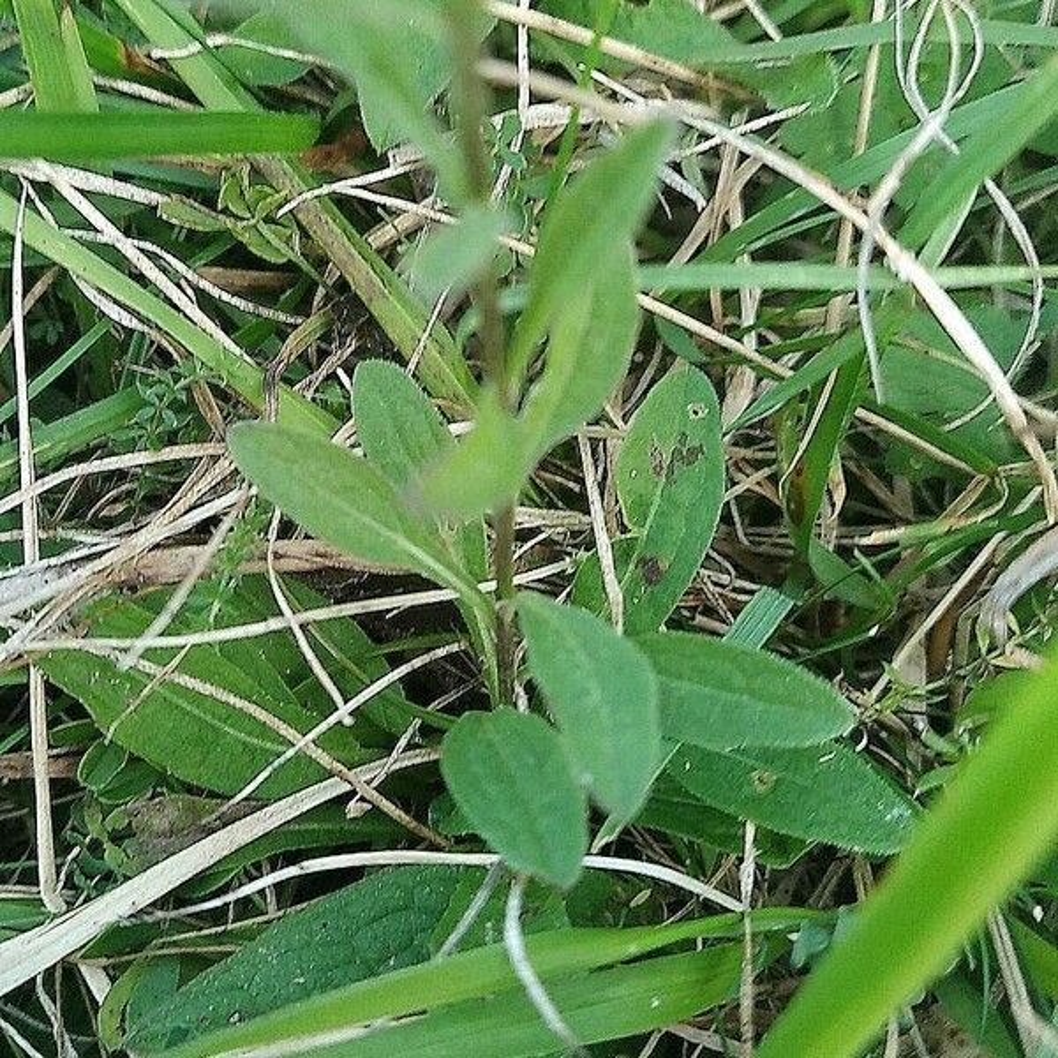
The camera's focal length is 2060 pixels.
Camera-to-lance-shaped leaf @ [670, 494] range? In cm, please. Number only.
27.8
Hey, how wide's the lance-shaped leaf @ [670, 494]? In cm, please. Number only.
1.4
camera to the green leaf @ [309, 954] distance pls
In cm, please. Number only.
28.2
